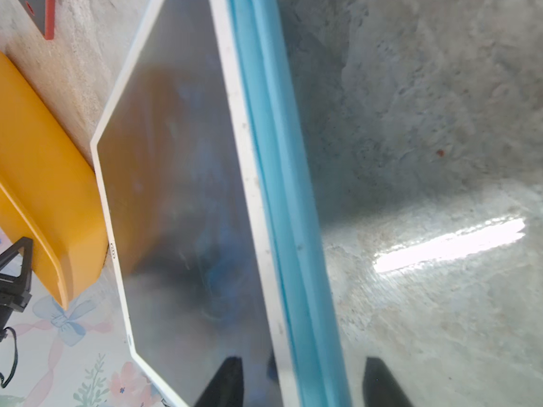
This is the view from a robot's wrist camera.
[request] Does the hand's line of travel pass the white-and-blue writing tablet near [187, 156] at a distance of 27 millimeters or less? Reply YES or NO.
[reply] NO
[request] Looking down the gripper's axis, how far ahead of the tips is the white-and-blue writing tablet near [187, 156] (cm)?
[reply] Around 5.1 centimeters to go.
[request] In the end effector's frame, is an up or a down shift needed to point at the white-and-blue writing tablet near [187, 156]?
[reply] Move up.
